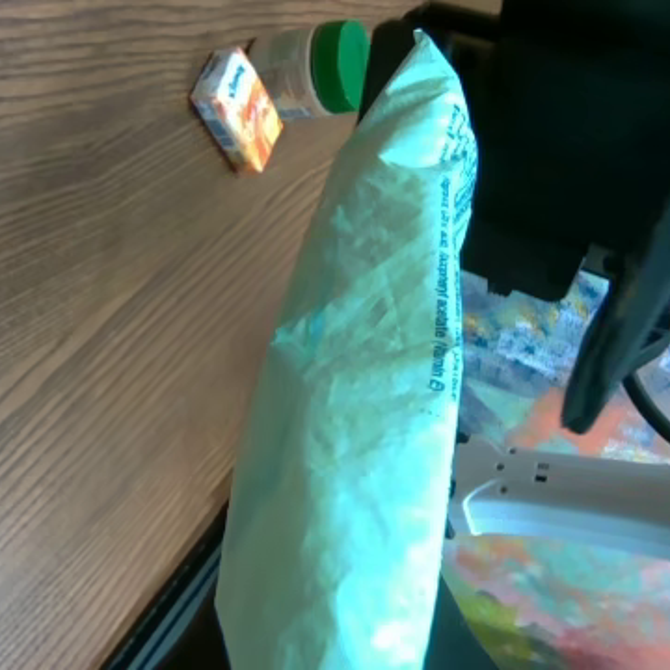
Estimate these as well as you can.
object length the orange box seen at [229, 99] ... 7.9 cm.
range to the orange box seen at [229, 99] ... 41.5 cm.
